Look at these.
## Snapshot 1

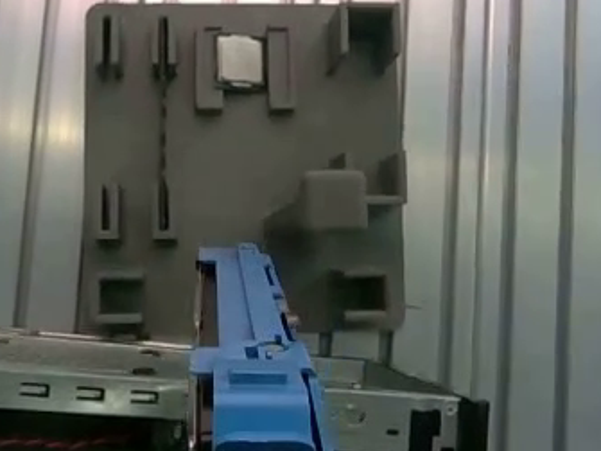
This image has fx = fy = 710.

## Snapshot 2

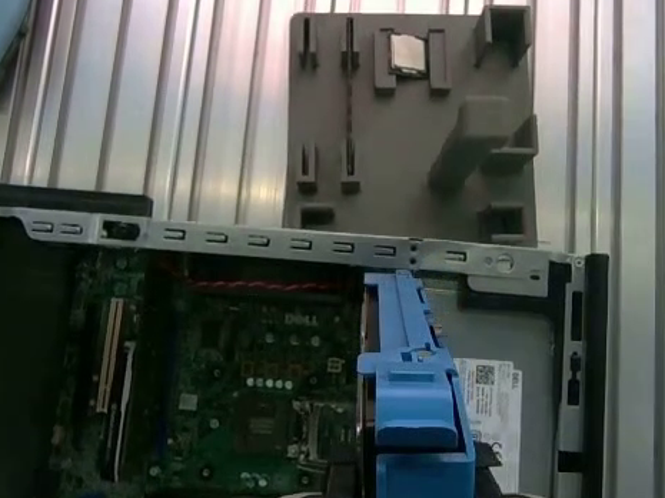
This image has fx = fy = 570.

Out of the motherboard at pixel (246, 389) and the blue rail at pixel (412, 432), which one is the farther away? the motherboard
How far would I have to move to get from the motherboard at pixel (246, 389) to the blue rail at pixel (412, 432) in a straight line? 34.0 cm
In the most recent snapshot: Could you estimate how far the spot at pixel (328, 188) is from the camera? Roughly 47.2 cm.
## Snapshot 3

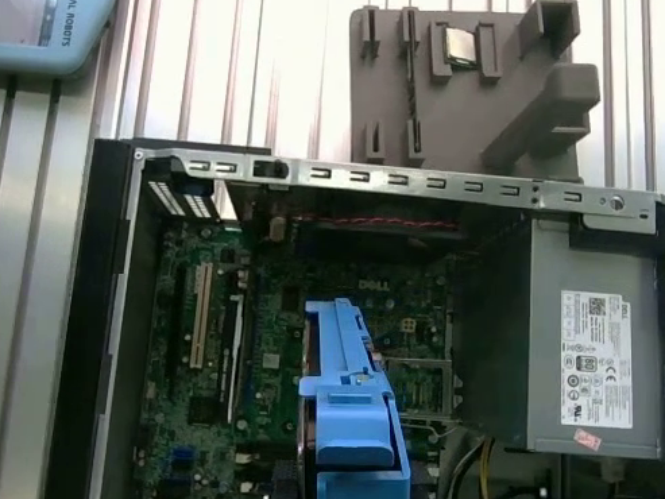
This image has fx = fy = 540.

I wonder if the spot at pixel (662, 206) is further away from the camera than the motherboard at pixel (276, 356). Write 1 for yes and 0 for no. 0
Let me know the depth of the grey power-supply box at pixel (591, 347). Around 31.4 cm.
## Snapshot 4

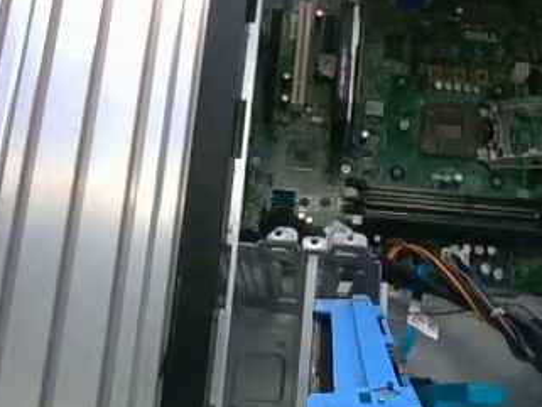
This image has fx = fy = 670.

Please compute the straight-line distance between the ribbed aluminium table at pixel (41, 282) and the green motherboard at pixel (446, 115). The distance is about 32.5 cm.
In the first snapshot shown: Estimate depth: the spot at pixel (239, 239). Looks like 45.9 cm.
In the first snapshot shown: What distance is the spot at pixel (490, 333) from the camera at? Its depth is about 49.2 cm.
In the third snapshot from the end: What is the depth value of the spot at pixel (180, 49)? 50.5 cm.
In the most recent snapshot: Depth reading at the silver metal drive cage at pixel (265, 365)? I'd say 46.8 cm.
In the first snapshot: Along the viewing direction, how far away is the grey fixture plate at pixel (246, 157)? 46.5 cm.
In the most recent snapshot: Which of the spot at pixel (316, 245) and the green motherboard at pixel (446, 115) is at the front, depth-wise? Going with the spot at pixel (316, 245).
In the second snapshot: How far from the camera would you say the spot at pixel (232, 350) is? Around 44.7 cm.
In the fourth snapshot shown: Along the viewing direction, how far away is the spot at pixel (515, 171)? Its depth is about 49.6 cm.
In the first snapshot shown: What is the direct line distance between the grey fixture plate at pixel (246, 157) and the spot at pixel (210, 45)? Close to 7.6 cm.
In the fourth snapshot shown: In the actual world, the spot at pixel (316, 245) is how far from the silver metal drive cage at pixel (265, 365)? Straight line: 16.6 cm.
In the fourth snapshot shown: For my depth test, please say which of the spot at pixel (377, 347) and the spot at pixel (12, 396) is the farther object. the spot at pixel (12, 396)
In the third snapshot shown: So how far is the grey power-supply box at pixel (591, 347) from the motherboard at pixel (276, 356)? roughly 23.4 cm
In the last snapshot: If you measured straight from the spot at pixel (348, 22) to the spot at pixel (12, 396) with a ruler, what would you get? I'd say 34.4 cm.
